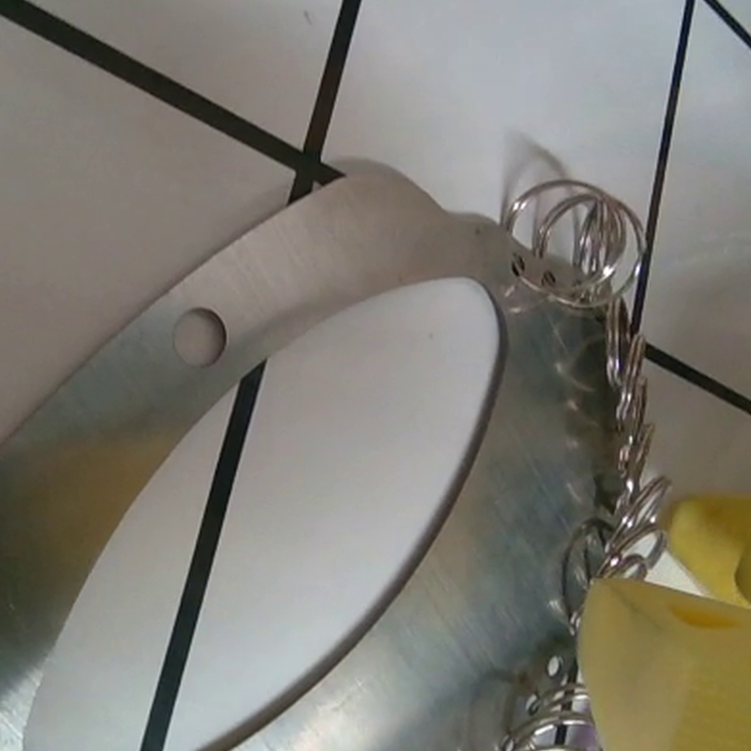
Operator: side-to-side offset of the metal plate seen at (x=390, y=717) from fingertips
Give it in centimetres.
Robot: Right by 2.1 cm
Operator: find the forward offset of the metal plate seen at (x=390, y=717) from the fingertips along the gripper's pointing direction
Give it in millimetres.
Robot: Approximately 25 mm
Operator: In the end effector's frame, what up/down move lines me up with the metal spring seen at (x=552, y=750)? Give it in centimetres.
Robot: Down by 8.2 cm
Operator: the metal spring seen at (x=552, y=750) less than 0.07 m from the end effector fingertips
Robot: No
